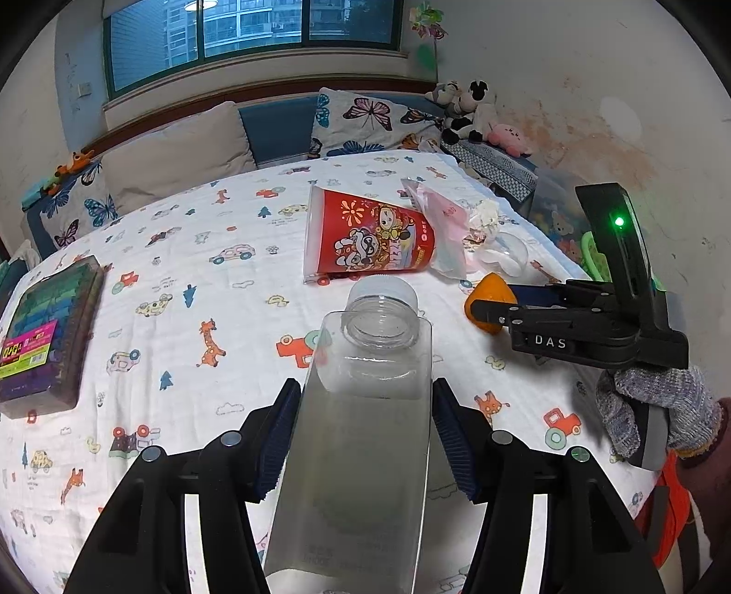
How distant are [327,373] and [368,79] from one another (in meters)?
1.651

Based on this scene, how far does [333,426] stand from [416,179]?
444 mm

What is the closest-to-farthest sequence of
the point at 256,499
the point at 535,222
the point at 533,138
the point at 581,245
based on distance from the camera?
the point at 256,499 → the point at 581,245 → the point at 535,222 → the point at 533,138

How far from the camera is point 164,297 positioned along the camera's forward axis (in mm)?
248

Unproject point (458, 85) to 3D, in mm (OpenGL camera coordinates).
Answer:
(485, 1122, -1136)

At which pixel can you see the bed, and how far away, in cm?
(189, 257), 29.0 cm

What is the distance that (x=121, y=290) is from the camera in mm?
254

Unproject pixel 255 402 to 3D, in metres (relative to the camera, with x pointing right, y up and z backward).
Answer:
(-0.079, -0.075, -0.184)

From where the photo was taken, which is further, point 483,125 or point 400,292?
point 483,125

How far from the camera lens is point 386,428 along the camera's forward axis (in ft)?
0.306

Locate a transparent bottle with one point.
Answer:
(365,414)

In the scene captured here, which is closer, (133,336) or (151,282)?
(133,336)

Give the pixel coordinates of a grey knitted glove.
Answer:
(689, 416)

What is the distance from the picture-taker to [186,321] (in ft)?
0.752

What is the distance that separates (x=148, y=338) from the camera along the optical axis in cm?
21.3

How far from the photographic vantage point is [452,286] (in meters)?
0.274

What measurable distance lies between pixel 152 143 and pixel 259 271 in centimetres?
94.5

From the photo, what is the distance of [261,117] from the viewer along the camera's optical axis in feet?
3.088

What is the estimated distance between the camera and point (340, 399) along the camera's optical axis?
4.02 inches

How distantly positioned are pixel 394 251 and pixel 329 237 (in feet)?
0.194
